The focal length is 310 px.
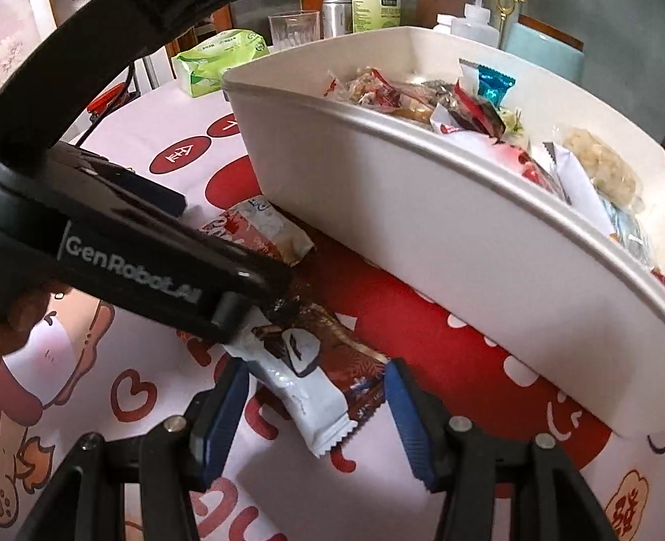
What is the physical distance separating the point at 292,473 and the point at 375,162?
0.416 ft

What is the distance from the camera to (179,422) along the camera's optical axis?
0.071 meters

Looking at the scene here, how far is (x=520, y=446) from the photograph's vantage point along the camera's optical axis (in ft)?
0.218

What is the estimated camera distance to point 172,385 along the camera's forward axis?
12.7 centimetres

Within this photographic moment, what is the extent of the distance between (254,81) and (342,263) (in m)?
0.119

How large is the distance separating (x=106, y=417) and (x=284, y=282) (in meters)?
0.121

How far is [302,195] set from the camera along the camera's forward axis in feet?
0.521

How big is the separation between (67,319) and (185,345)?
0.339ft

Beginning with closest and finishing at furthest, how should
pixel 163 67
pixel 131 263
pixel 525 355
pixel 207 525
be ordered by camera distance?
pixel 131 263 → pixel 207 525 → pixel 525 355 → pixel 163 67

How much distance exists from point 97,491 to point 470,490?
8.7cm

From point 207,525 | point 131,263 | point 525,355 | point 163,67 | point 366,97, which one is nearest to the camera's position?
point 131,263

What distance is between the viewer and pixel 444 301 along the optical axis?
142 mm

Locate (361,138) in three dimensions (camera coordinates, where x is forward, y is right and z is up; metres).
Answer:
(0.102, 0.011, 0.047)

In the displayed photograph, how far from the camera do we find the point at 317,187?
5.70 inches

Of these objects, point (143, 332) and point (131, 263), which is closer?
point (131, 263)

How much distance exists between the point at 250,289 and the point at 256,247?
0.068m

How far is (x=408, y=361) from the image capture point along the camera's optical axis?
5.30 inches

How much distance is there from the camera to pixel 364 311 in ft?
0.492

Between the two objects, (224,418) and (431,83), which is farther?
(431,83)

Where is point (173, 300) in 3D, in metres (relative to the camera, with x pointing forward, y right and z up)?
(0.080, -0.046, -0.008)

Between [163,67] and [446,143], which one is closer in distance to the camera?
[446,143]

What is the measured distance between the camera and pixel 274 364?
120 mm

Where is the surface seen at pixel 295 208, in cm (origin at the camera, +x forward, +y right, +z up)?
(17.5, -2.1, 3.6)
